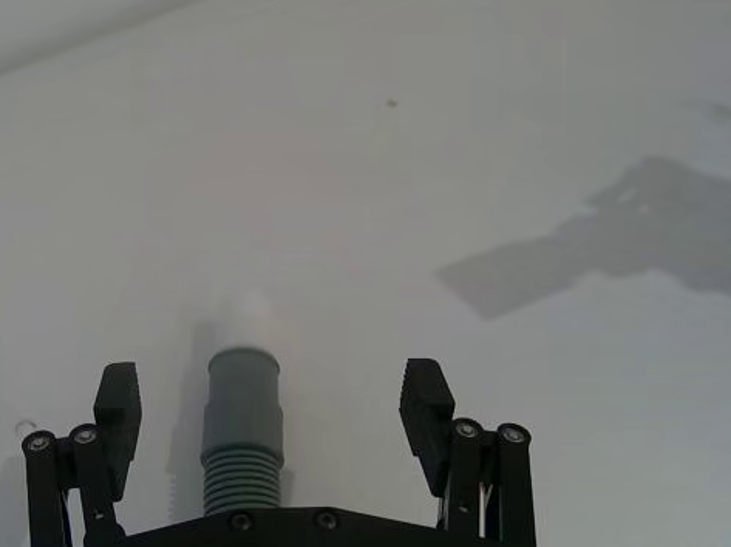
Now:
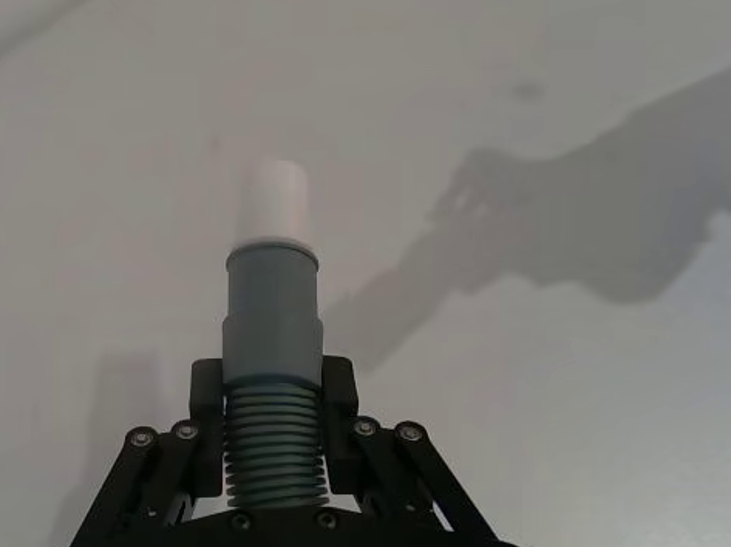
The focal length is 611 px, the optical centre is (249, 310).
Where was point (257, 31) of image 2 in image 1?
[469, 9]
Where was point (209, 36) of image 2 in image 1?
[422, 4]
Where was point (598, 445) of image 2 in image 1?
[726, 445]
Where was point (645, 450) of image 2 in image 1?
out of view
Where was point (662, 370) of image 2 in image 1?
out of view
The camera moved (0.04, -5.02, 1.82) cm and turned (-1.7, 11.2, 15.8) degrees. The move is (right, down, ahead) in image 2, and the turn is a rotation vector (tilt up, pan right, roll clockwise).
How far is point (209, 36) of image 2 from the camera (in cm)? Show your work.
Match in image 1: (422, 4)
Lens distortion: small
With the camera's turn undone = (422, 4) rotated by (1.7, -11.2, -15.8) degrees = (211, -31)
Shift in y = -31 − 36 = -67 px
Pixels from centre = -31 − 310 = -341 px
Depth = (focal length × move down − pixels from centre × move ahead) / shift = (611 × (-5.02) − (-341) × 1.82) / (-67) = (-3067.22 − (-620.62)) / (-67) = -2446.6 / (-67) = 36.5 cm
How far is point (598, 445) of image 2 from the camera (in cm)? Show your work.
Match in image 1: (726, 445)
Lens distortion: too large to triangulate
Depth by eye ≈ 22.0 cm
